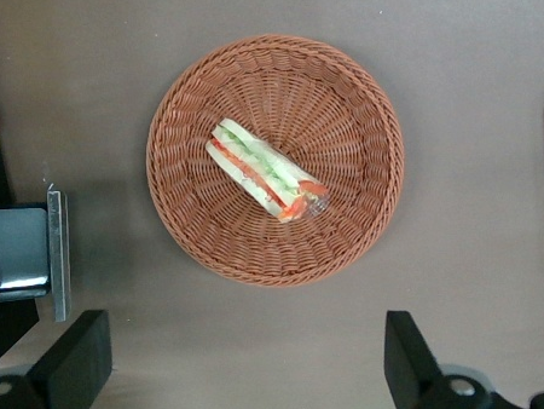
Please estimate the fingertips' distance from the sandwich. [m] 0.328 m
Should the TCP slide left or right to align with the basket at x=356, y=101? right
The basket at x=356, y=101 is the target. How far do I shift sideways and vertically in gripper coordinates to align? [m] right by 0.095 m, up by 0.066 m
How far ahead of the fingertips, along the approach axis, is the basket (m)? 0.394 m
